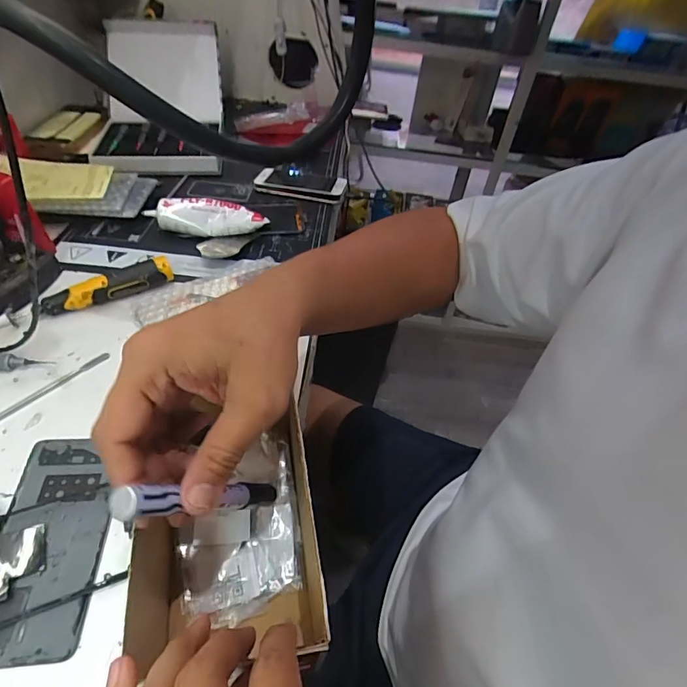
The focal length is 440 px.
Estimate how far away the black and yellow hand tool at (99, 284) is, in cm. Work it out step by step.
Edges: (40, 310), (171, 267)
Physical span across the view ≈ 15.1 cm
Apparent span = √((171 − 40)² + (310 − 267)²) = 138 px
Depth = focal length × physical span ÷ apparent span = 440 × 15.1 ÷ 138 = 48.1 cm
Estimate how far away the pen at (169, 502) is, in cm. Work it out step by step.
Edges: (108, 506), (274, 487)
Physical span across the view ≈ 9.7 cm
Apparent span = √((274 − 108)² + (506 − 487)²) = 167 px
Depth = focal length × physical span ÷ apparent span = 440 × 9.7 ÷ 167 = 25.6 cm
